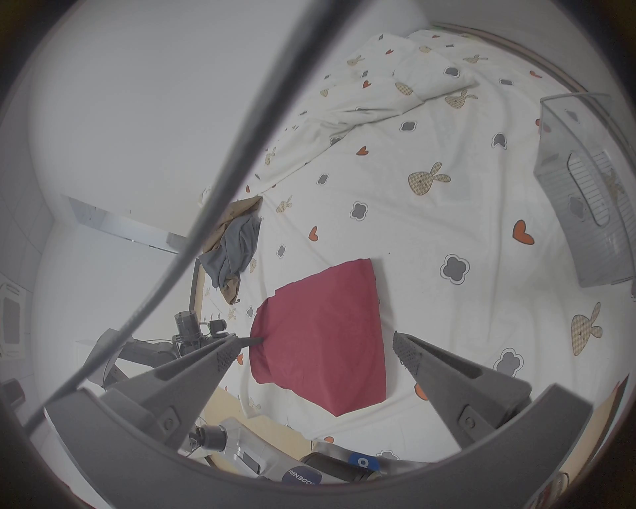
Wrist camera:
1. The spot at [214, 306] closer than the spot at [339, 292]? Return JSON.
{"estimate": false}
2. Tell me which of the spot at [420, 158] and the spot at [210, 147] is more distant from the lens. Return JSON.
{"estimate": "spot at [210, 147]"}
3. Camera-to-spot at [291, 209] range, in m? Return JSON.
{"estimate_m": 0.571}
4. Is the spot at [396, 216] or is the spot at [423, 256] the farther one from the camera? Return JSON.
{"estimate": "spot at [396, 216]"}
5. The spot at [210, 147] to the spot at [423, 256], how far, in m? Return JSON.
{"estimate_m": 1.361}
